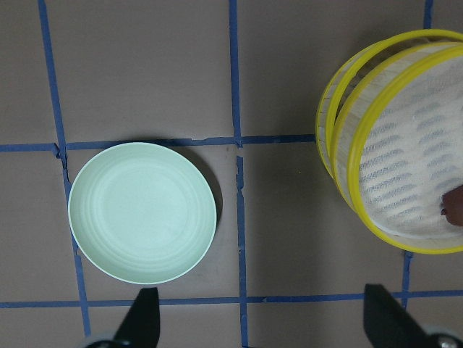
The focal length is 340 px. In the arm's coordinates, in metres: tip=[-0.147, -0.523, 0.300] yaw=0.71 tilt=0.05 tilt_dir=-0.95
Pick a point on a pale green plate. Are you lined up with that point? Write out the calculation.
Pale green plate: pixel (142, 212)
Spot straight below the gripper: (244, 180)
Error right in the image ~ -0.145 m
Error up in the image ~ -0.041 m
Image right, in the arm's axes = (cos(yaw), sin(yaw)) = (cos(0.71), sin(0.71)) = (0.758, 0.652)
Image up, in the arm's axes = (-sin(yaw), cos(yaw)) = (-0.652, 0.758)
Move = error right * image right + error up * image up = -0.145 * (0.758, 0.652) + (-0.041) * (-0.652, 0.758) = (-0.083, -0.126) m
Target = tip + move = (-0.147, -0.523) + (-0.083, -0.126) = (-0.230, -0.649) m
Length of the move = sqrt((-0.083)**2 + (-0.126)**2) = 0.151 m
Lined up (within 0.02 m)? 0.151 >= 0.02, so no
